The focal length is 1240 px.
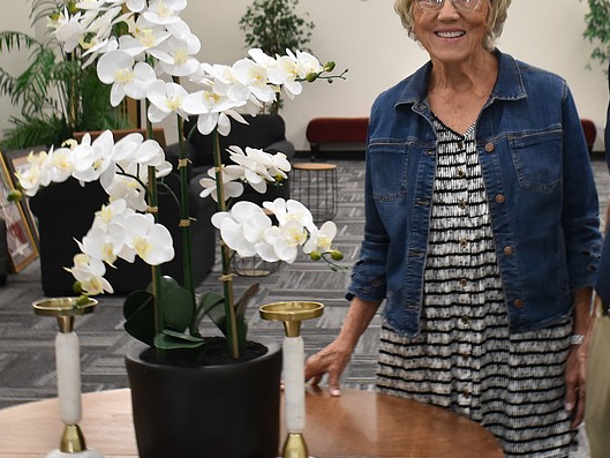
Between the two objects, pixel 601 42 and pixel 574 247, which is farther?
pixel 601 42

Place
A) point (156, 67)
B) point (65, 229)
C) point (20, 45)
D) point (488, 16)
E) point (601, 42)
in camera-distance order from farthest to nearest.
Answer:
point (601, 42) > point (20, 45) > point (65, 229) > point (488, 16) > point (156, 67)

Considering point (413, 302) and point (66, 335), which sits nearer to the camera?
point (66, 335)

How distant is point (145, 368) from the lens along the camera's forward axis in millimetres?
1939

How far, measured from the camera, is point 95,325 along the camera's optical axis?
23.1 feet

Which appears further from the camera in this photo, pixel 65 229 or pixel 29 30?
pixel 29 30

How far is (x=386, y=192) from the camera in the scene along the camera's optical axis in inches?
95.7

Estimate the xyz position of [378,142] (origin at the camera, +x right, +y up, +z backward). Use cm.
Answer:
(15, 17, -245)

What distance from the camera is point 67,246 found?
7586mm

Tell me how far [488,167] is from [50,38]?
872 cm

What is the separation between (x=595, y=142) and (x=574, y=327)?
1325 centimetres

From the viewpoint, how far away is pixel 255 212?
1861mm

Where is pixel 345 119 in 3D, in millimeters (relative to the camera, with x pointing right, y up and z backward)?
(533, 1434, -16310)

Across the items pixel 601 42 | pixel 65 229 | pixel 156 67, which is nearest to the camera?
pixel 156 67

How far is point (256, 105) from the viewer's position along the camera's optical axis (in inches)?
76.3

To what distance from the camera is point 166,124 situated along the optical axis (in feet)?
56.1

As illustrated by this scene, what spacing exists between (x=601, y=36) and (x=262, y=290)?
29.8 ft

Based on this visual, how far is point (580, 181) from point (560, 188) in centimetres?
7

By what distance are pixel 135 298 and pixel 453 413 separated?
0.65 metres

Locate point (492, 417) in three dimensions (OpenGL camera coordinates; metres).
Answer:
(0.37, -0.37, -2.43)

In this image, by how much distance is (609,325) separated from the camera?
2238 millimetres

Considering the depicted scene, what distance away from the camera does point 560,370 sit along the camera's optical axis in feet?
7.96

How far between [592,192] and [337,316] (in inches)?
188
